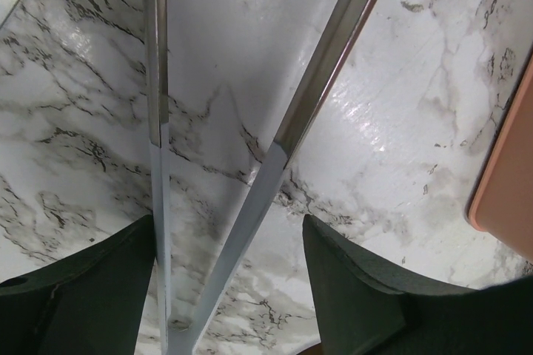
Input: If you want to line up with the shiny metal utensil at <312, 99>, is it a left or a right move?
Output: right
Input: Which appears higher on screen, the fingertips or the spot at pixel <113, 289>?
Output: the fingertips
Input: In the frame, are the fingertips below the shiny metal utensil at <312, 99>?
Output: yes
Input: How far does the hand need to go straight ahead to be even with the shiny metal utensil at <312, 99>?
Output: 2.7 centimeters
